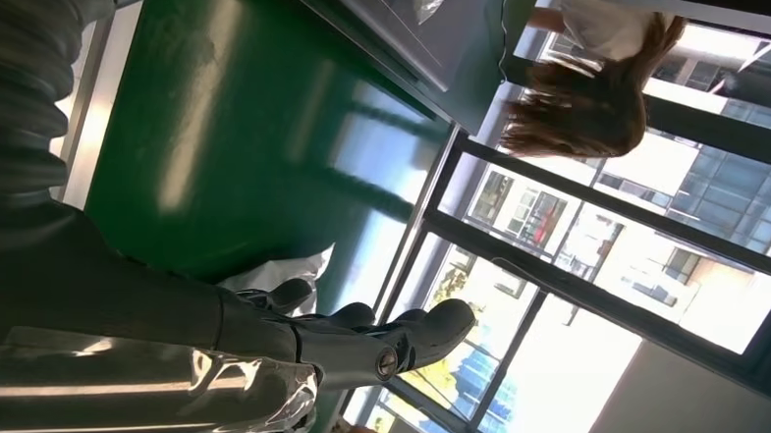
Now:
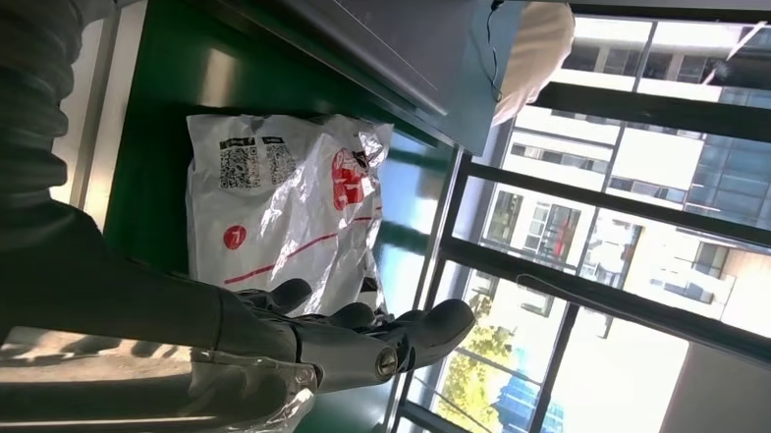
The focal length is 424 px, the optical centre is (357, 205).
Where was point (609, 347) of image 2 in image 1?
[570, 334]
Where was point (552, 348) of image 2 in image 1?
[516, 328]
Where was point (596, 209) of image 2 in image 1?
[582, 202]
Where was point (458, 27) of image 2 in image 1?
[471, 4]
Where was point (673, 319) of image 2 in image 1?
[634, 317]
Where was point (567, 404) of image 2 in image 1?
[521, 381]
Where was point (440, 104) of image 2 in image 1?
[442, 80]
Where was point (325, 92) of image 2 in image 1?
[329, 51]
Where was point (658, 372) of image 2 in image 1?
[611, 363]
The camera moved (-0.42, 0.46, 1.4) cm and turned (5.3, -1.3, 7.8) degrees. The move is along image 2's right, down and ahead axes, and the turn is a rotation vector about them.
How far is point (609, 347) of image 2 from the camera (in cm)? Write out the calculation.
Same point in image 1: (570, 334)
Lens distortion: small
With the camera's turn undone = (570, 334) rotated by (-5.3, 1.3, -7.8) degrees = (608, 347)
Disparity in x = 608 - 609 = -1 px, too small to triangulate
Depth ~ 299.7 cm
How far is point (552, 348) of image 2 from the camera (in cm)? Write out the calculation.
Same point in image 1: (516, 328)
Lens distortion: small
With the camera's turn undone = (516, 328) rotated by (-5.3, 1.3, -7.8) degrees = (551, 348)
Disparity in x = 551 - 552 = -1 px, too small to triangulate
Depth ~ 315.2 cm
